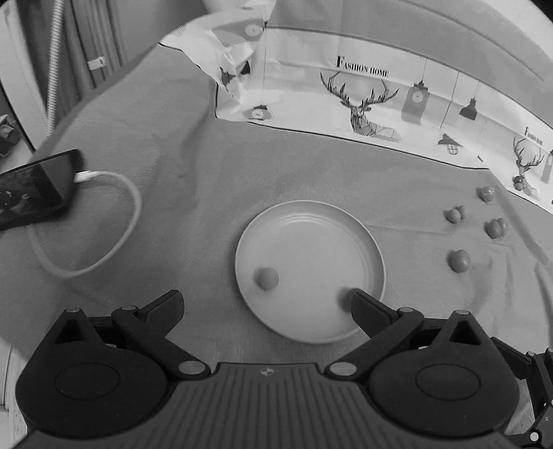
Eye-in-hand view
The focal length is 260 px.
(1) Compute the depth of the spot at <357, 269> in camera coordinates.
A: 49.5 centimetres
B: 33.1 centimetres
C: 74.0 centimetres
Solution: B
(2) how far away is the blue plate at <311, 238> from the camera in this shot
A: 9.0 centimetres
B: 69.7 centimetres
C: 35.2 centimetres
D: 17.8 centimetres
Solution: C
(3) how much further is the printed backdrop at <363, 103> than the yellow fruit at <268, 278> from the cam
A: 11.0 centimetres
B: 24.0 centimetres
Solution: B
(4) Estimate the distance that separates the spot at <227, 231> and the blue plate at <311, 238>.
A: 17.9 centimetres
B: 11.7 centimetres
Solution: B
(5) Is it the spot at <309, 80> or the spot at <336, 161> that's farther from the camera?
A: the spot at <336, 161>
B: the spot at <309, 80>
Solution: B
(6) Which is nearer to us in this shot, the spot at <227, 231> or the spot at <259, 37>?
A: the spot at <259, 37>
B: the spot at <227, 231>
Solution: B
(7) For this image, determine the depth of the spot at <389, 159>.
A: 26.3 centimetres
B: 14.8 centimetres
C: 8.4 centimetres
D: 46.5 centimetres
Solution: D
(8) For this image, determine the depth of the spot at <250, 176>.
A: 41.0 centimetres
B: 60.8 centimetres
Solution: A
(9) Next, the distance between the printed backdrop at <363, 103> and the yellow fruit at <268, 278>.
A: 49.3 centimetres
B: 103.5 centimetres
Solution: A
